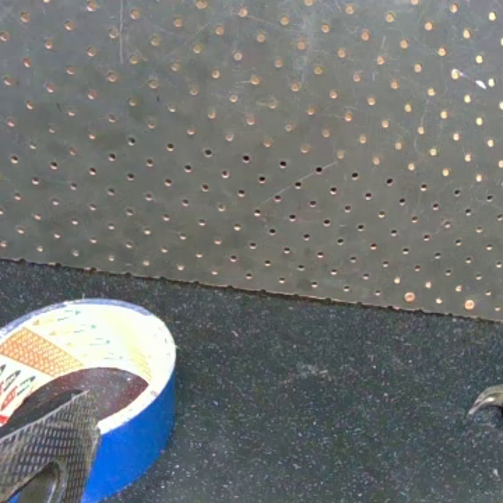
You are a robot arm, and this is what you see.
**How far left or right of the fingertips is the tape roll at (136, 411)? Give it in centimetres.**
left 7.5 cm

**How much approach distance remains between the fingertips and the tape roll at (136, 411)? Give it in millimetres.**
approximately 66 mm

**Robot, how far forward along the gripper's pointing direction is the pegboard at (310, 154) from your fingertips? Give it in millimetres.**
approximately 244 mm

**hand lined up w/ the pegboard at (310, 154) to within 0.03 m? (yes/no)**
yes

